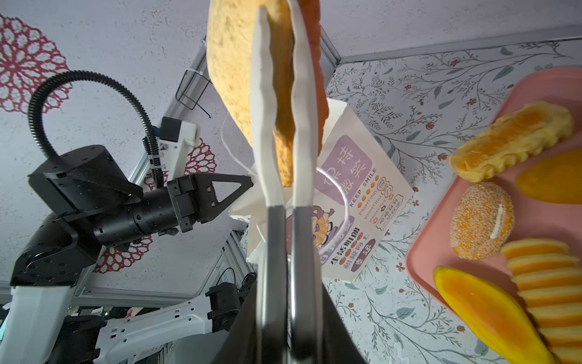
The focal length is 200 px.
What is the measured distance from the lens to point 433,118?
42.6cm

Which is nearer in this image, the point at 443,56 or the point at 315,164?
the point at 315,164

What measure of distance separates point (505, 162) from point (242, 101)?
377mm

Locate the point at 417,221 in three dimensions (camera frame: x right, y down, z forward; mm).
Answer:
(239, 77, 376)

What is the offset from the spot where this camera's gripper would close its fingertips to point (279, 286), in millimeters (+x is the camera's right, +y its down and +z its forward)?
(-2, -16, -25)

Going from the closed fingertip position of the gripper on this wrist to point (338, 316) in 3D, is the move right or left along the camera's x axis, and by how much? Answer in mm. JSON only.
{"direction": "right", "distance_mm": 18}

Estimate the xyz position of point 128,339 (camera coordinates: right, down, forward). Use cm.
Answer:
(-29.7, 28.1, 37.4)

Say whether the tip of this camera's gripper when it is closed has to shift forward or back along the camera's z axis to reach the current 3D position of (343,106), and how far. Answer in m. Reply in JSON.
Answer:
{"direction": "forward", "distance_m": 0.135}

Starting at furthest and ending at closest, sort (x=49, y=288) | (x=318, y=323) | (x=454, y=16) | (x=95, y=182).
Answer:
1. (x=454, y=16)
2. (x=49, y=288)
3. (x=95, y=182)
4. (x=318, y=323)

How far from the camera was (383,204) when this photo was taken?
1.175ft

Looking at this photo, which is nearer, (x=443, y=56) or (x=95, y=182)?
(x=95, y=182)

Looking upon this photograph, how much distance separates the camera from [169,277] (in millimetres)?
724

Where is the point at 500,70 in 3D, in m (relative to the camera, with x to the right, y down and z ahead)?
(0.391, -0.184, 0.376)

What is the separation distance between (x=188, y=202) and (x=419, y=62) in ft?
1.94

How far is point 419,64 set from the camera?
19.64 inches

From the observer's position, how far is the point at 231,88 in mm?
120

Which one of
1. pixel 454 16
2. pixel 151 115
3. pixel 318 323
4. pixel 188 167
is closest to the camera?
pixel 318 323

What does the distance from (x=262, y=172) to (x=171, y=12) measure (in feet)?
2.08

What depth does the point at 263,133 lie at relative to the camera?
8.2 cm

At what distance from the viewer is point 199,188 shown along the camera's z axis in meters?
0.28

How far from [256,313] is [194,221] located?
23.2 centimetres

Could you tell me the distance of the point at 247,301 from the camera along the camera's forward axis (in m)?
0.08

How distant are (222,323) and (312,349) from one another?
0.48 meters

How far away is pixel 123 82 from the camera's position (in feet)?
1.63

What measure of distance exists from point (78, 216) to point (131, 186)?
58mm

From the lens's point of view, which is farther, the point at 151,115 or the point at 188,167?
the point at 188,167

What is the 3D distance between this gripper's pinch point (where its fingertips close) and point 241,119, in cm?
9.0
